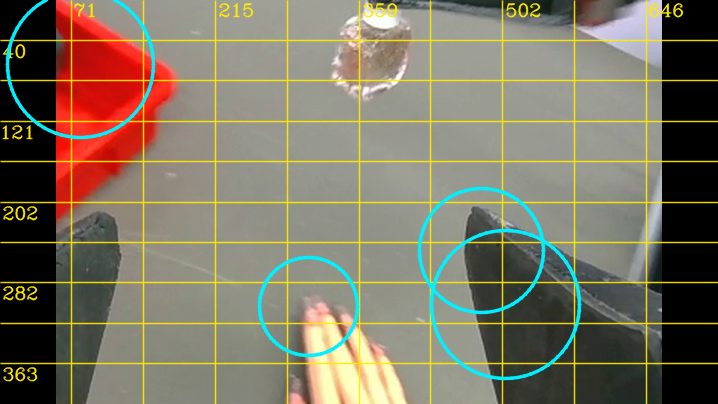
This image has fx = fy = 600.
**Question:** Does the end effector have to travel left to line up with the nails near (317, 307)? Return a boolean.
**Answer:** False

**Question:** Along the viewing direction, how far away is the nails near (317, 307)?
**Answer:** ~44.6 centimetres.

